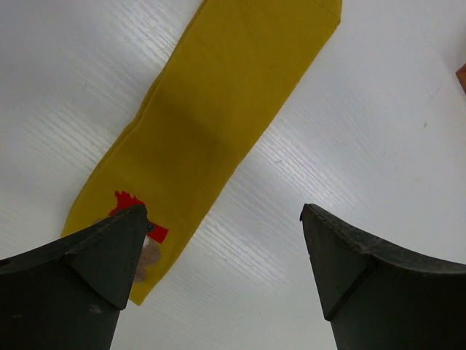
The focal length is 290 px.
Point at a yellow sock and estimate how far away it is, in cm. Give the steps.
Position in the image: (243, 52)
Endpoints: (149, 90), (244, 156)
Apparent size = sqrt((244 - 149)^2 + (156 - 90)^2) = 116 px
Actual size ≈ 8.0 cm
Distance = focal length * actual size / apparent size = 290 * 8.0 / 116 = 20.0 cm
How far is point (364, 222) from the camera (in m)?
0.261
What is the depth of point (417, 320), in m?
0.061
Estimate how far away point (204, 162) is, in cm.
20.7
